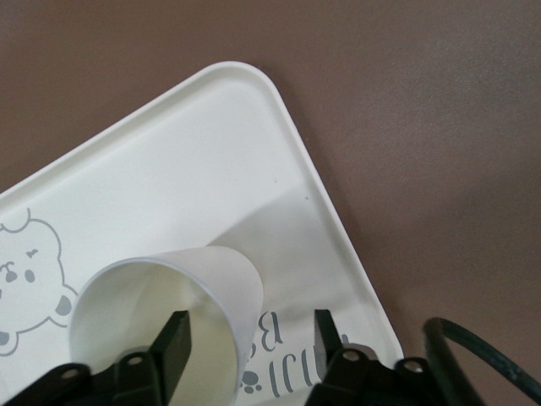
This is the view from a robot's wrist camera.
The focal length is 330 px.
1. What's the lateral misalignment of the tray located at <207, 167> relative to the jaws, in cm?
left by 3.0
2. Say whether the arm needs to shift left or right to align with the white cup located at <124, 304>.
left
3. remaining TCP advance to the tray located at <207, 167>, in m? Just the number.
0.052
